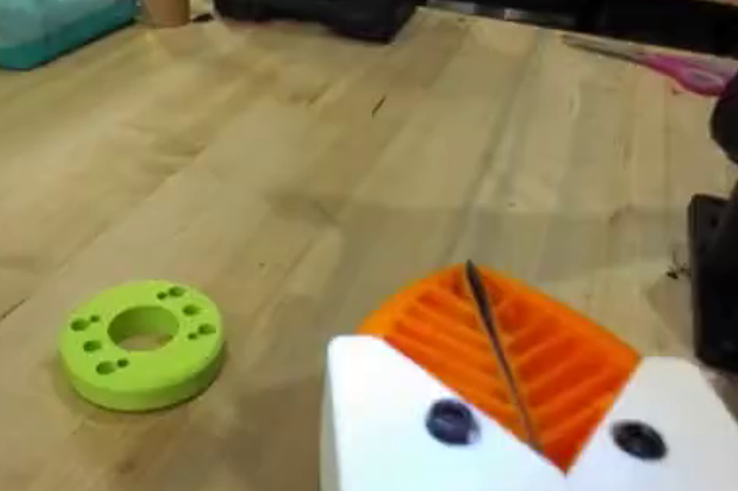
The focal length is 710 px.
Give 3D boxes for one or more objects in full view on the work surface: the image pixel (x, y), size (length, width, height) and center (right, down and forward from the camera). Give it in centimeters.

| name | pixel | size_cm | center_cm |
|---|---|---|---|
| green plastic ring | [152, 343] | [8.6, 8.1, 2.1] | [-12.4, 5.8, 38.1] |

